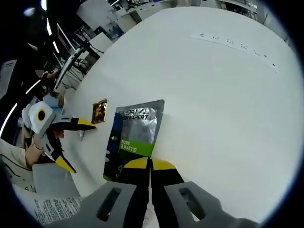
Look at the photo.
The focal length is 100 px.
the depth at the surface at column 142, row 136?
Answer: ~14.2 centimeters
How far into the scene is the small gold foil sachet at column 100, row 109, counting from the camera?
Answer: ~24.0 centimeters
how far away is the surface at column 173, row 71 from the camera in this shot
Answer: ~18.5 centimeters
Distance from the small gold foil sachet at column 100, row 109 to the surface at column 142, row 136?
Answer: ~16.1 centimeters
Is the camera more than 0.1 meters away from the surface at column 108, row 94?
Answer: yes
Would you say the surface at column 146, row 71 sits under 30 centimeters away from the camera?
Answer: yes
